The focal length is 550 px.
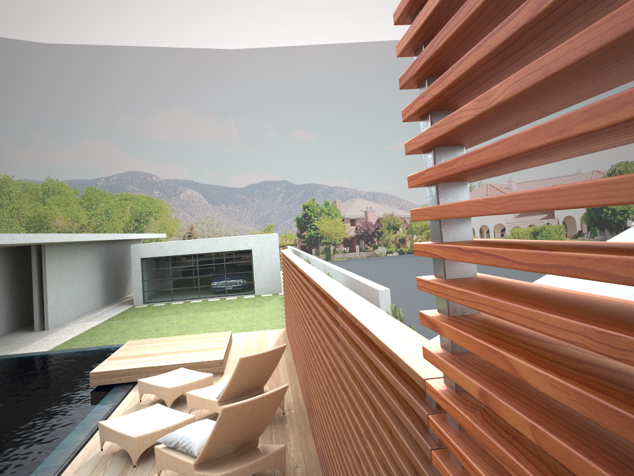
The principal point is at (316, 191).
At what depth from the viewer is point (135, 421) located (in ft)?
18.9

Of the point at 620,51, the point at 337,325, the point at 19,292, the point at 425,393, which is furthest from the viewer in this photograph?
the point at 19,292

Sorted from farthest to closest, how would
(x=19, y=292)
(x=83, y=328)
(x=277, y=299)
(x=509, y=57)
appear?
(x=277, y=299)
(x=19, y=292)
(x=83, y=328)
(x=509, y=57)

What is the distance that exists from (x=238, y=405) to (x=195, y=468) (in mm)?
746

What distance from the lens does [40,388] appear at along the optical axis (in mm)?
8567

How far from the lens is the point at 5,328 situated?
18906 mm

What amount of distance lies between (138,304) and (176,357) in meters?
17.4

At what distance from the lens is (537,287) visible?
101cm

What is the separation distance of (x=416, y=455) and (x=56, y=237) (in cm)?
1670

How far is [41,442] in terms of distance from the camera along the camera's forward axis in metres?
6.13

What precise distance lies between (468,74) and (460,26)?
9 cm

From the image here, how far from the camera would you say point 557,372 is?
0.77 m

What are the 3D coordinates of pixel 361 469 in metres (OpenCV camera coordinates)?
(0.21, 1.34, 2.64)

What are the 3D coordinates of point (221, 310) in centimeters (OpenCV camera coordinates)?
(-363, 451, 2079)

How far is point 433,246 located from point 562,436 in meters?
0.52

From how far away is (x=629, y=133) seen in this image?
66 cm

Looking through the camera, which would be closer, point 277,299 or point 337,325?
point 337,325

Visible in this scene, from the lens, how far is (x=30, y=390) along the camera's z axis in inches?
333

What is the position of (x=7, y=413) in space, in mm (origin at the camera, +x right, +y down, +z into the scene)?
(-4158, 2971, 7341)

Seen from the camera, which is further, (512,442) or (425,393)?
(425,393)

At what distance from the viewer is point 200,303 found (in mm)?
23890

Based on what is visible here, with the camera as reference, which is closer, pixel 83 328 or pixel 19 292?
pixel 83 328

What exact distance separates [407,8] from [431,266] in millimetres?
39418
